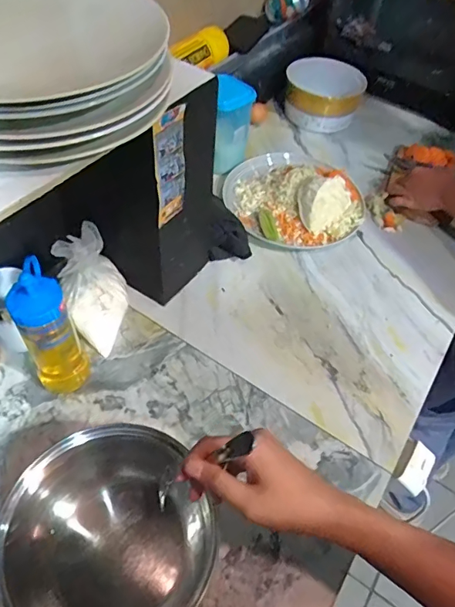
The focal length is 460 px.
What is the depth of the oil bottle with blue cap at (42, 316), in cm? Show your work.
Edge pixels: (23, 262), (81, 386)
Physical span ≈ 16.6 cm
Span in pixels = sqrt((81 - 23)^2 + (386 - 262)^2) = 137 px
Depth = focal length * physical span / span in pixels = 460 * 16.6 / 137 = 55.7 cm
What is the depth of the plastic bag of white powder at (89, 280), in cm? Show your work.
Edge pixels: (57, 240), (109, 355)
Physical span ≈ 17.4 cm
Span in pixels = sqrt((109 - 57)^2 + (355 - 240)^2) = 126 px
Depth = focal length * physical span / span in pixels = 460 * 17.4 / 126 = 63.5 cm
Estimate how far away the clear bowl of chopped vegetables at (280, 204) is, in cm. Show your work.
Edge pixels: (222, 201), (363, 201)
Physical span ≈ 26.6 cm
Span in pixels = 363 - 222 = 141 px
Depth = focal length * physical span / span in pixels = 460 * 26.6 / 141 = 86.8 cm
